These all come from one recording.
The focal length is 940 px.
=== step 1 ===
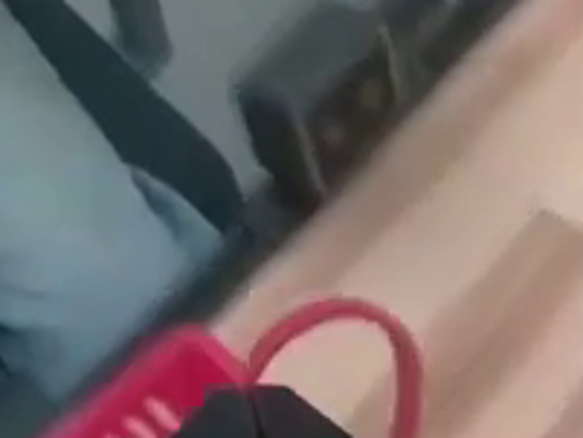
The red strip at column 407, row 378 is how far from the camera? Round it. 28 cm
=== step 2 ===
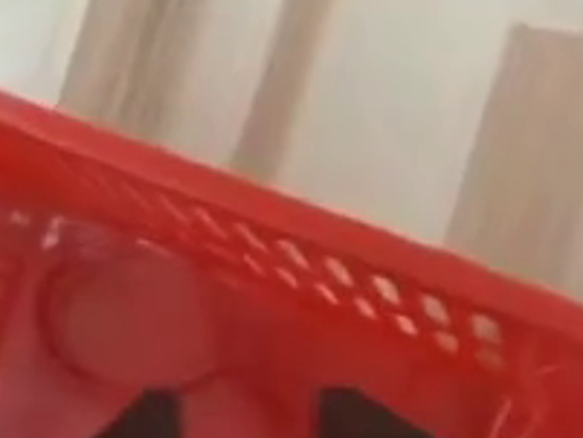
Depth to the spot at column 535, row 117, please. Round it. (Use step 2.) 17 cm
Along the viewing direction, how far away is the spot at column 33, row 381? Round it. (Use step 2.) 19 cm
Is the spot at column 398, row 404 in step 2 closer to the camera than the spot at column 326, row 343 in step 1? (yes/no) Yes
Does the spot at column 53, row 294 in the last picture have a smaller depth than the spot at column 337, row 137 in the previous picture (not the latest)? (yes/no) Yes
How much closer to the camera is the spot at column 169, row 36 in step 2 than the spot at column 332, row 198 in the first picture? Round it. 13 cm
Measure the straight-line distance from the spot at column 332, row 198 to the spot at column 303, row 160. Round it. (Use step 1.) 3 cm
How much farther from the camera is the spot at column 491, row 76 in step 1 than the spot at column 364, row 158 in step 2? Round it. 16 cm
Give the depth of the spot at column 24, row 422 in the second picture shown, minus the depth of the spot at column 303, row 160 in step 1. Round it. -11 cm
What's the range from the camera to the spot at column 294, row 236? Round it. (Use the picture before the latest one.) 32 cm
